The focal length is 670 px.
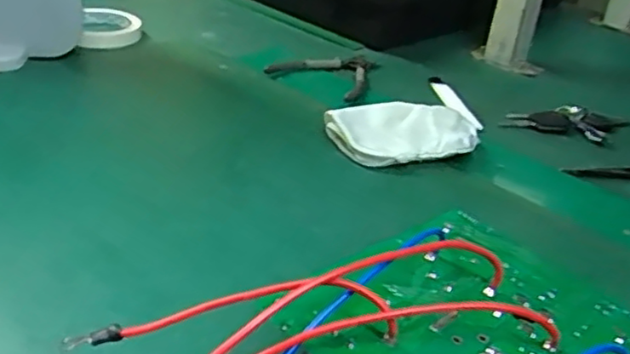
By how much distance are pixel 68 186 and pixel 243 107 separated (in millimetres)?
196

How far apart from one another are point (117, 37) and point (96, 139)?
19.6 cm

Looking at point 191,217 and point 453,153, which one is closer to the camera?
point 191,217

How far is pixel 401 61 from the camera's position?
2.656 feet

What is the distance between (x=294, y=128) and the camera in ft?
2.016

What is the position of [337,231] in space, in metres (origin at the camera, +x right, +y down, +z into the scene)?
(0.016, 0.040, 0.479)

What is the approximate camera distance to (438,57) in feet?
2.684

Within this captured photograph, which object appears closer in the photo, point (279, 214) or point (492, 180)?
point (279, 214)

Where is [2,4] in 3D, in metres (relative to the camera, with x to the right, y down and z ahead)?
(-0.304, -0.168, 0.647)

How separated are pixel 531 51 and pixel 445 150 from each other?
1.263 ft

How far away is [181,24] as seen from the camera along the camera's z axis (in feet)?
2.735

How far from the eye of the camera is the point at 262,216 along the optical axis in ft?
1.640

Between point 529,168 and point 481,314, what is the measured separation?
28.0 centimetres

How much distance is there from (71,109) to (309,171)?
244 mm

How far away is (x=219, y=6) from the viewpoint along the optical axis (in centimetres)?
90.9

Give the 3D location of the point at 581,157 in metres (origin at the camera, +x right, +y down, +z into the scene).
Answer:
(0.254, -0.019, 0.635)

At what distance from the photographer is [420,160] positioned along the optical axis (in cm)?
57.1

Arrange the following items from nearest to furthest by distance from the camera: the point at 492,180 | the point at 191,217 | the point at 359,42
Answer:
the point at 191,217 < the point at 492,180 < the point at 359,42

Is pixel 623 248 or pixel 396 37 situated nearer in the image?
pixel 623 248

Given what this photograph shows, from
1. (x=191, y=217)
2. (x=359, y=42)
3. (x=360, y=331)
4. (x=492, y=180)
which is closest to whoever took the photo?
(x=360, y=331)

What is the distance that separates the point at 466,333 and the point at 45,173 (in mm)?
363

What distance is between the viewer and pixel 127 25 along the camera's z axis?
77.6cm

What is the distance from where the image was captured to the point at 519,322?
0.325m
